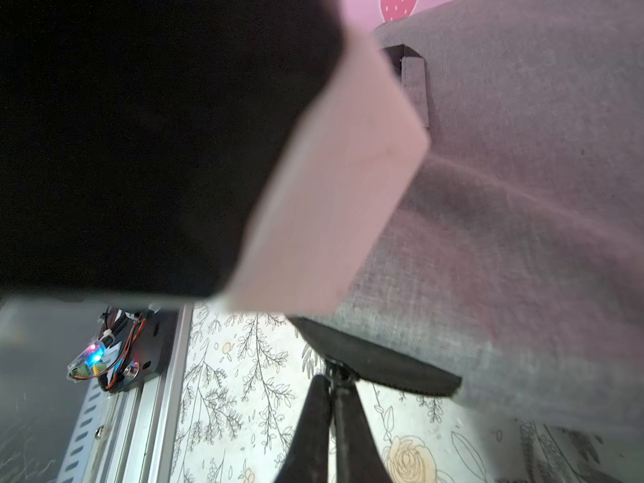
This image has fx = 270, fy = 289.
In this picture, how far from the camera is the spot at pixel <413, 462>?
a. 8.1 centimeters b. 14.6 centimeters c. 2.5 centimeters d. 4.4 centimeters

b

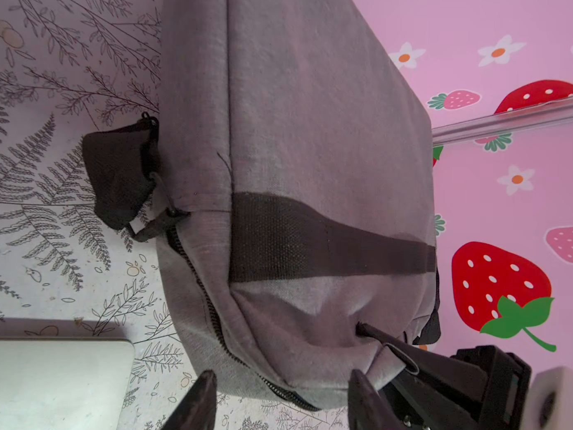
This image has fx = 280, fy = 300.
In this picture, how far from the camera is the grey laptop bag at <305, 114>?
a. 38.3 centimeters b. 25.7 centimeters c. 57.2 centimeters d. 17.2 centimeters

d

